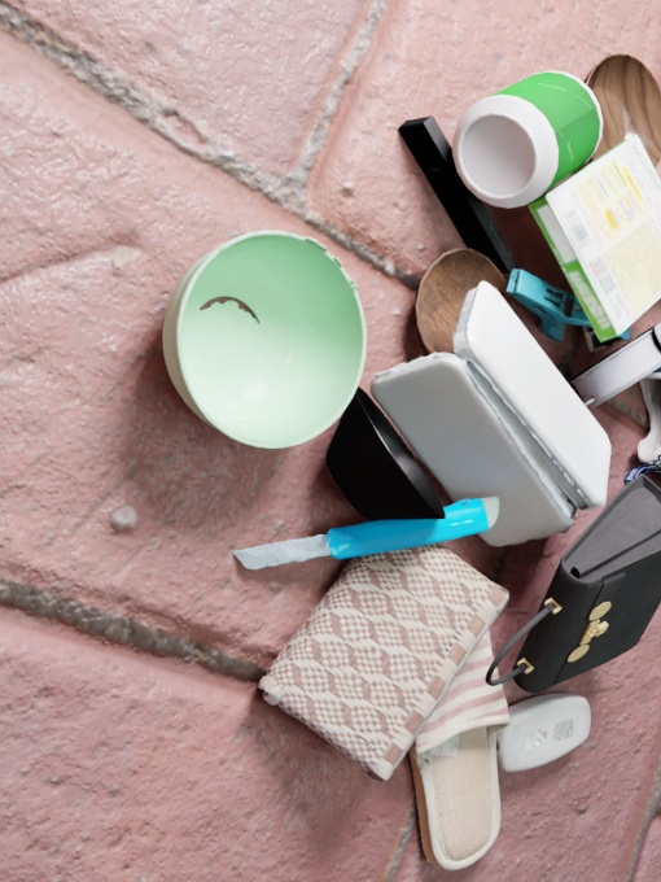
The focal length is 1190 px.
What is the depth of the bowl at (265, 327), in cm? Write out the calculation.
Edges: (266, 230), (266, 449)
Actual span across the line of sight ≈ 15.4 cm
Span in pixels = 449 − 230 = 219 px
Distance from the camera = focal length × actual span / span in pixels = 1190 × 15.4 / 219 = 83.7 cm
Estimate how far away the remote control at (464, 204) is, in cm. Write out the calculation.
Edges: (412, 119), (503, 273)
Actual span across the line of sight ≈ 14.8 cm
Span in pixels = √((503 − 412)² + (273 − 119)²) = 179 px
Distance from the camera = focal length × actual span / span in pixels = 1190 × 14.8 / 179 = 98.4 cm
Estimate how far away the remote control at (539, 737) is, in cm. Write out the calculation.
Edges: (498, 734), (589, 734)
Actual span across the line of sight ≈ 8.4 cm
Span in pixels = 589 − 498 = 91 px
Distance from the camera = focal length × actual span / span in pixels = 1190 × 8.4 / 91 = 109.8 cm
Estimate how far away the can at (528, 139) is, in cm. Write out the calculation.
Edges: (458, 174), (598, 104)
Actual span across the line of sight ≈ 12.8 cm
Span in pixels = √((598 − 458)² + (174 − 104)²) = 157 px
Distance from the camera = focal length × actual span / span in pixels = 1190 × 12.8 / 157 = 97.0 cm
